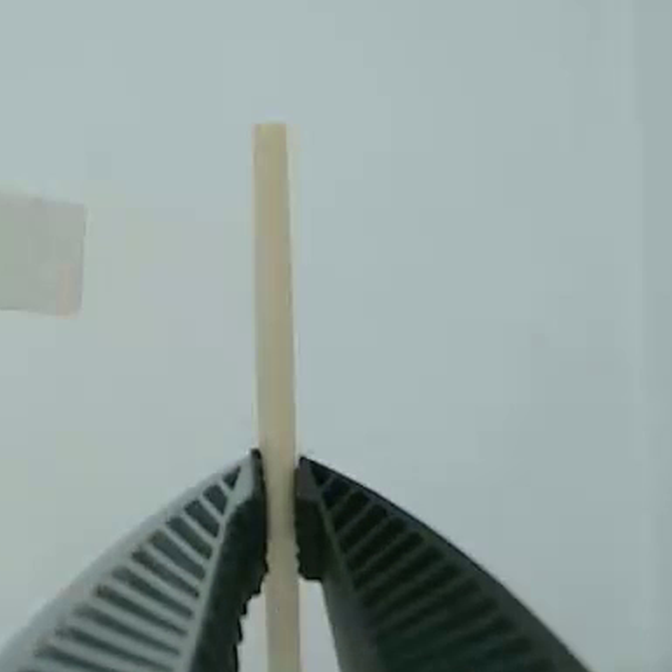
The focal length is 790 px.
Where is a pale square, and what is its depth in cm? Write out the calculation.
Position in the image: (23, 250)
Edges: (19, 311), (29, 195)
Size in pixels = sqrt((29 - 19)^2 + (311 - 195)^2) = 116 px
True size ≈ 6.3 cm
Depth = focal length * true size / size in pixels = 790 * 6.3 / 116 = 42.9 cm
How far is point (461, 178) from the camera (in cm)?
58.8
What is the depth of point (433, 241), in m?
0.57
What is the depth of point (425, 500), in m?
0.56
